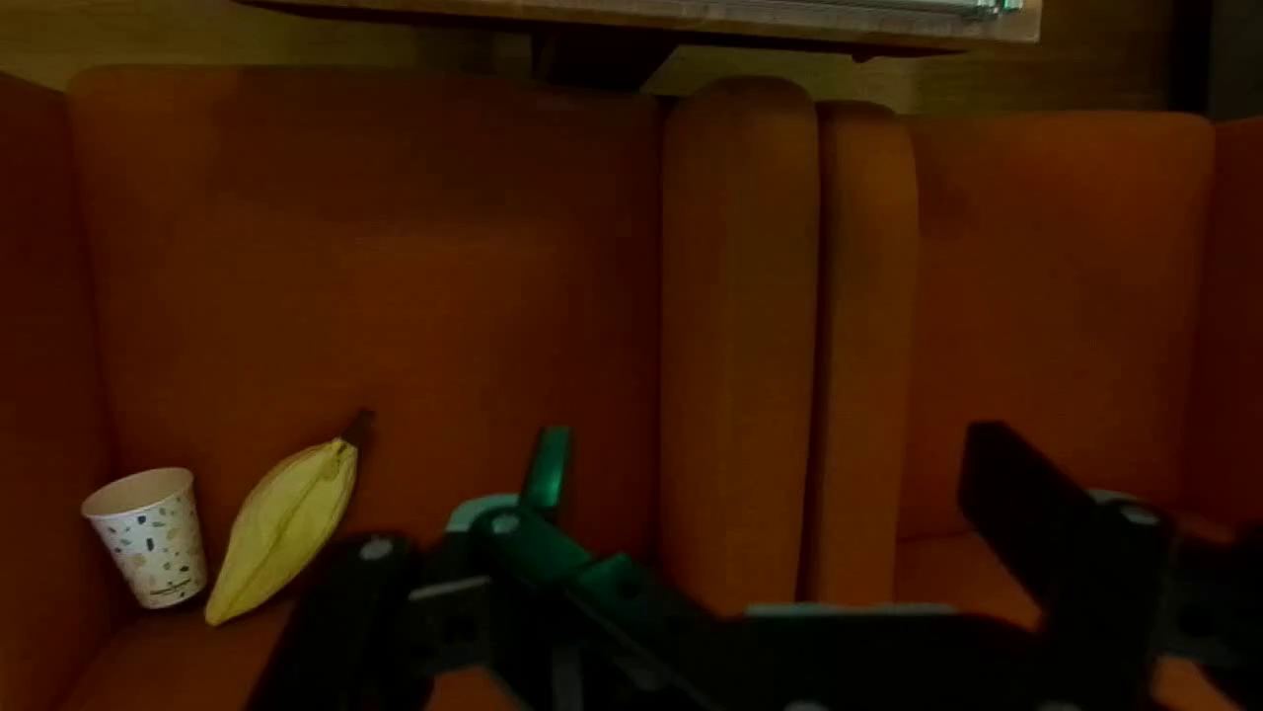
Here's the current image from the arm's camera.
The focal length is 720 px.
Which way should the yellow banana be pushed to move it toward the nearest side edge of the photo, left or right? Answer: left
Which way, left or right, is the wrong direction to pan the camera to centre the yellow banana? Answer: right
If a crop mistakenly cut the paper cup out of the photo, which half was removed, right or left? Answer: left
